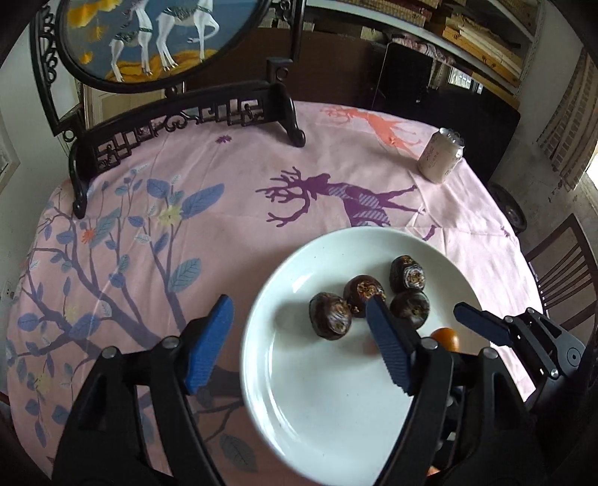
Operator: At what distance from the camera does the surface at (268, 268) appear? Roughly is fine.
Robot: I'd estimate 219 millimetres.
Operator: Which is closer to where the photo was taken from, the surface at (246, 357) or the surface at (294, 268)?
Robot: That's the surface at (246, 357).
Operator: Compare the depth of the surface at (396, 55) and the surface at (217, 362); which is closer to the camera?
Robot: Closer: the surface at (217, 362)
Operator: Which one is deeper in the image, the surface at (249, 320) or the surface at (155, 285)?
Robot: I'd go with the surface at (155, 285).
